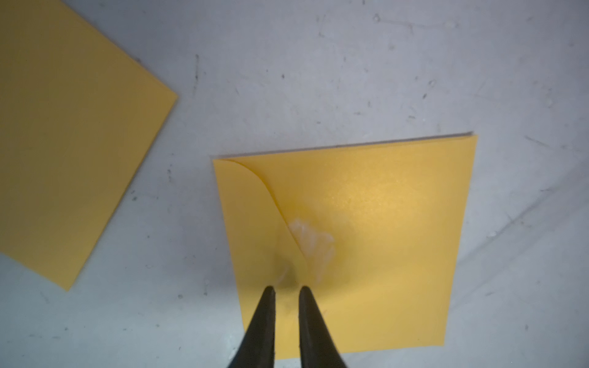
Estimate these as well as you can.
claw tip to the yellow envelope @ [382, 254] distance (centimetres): 5
